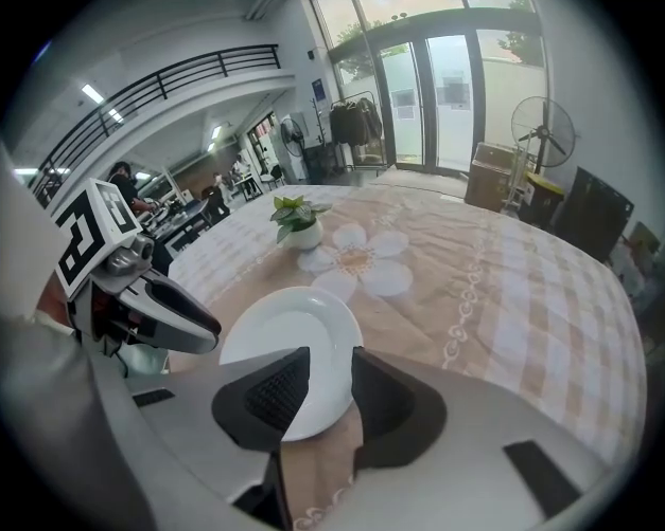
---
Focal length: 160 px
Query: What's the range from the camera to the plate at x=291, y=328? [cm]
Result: 16 centimeters.
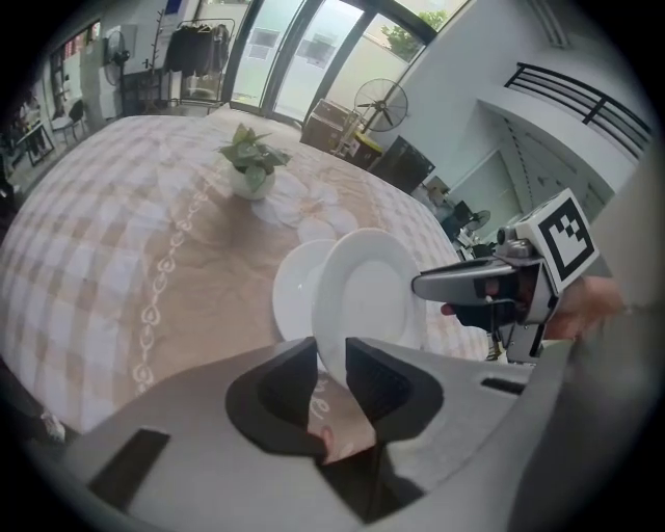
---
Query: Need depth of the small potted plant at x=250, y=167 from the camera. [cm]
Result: 14 centimeters.
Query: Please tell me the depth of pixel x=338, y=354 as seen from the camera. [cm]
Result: 12 centimeters.
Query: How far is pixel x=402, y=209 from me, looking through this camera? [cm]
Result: 42 centimeters.
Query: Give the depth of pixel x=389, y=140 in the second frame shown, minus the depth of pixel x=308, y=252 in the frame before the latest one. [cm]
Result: 182 centimeters.
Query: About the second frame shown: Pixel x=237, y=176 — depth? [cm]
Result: 15 centimeters.
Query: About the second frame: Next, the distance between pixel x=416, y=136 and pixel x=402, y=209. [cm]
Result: 278 centimeters.
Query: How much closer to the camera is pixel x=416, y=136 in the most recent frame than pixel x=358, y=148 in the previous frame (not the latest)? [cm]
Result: 88 centimeters.
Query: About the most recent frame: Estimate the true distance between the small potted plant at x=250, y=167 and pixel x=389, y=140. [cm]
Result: 291 centimeters.
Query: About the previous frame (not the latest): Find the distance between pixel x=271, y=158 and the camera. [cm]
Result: 389 centimeters.
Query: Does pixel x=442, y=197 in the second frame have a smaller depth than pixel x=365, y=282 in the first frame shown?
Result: No.
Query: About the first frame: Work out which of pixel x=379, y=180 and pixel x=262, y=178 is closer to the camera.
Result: Pixel x=379, y=180.
